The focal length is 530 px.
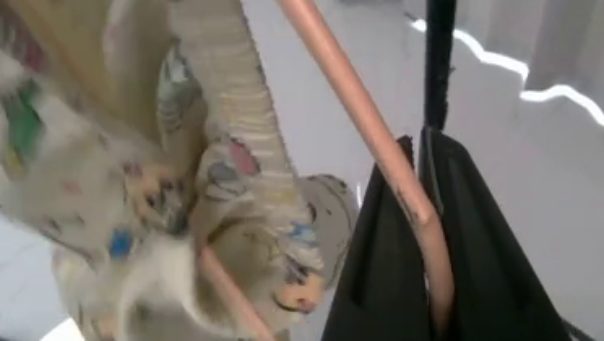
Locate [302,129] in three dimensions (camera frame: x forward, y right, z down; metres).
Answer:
(1.621, 0.006, -0.128)

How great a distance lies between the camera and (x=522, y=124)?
150.1 centimetres

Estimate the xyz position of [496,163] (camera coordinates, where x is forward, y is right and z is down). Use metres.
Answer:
(1.429, 0.549, -0.021)

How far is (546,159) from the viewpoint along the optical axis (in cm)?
140.8

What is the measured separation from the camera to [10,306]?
134.9 centimetres

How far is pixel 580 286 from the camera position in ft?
3.85

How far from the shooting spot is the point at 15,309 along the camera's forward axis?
1.34 metres

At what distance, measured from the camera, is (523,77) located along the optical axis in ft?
5.21

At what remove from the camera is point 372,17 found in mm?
1910

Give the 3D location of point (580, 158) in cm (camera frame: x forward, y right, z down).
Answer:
(139.1, 78.7, -3.4)

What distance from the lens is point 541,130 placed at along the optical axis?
1.48 metres

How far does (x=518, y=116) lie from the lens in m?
1.52
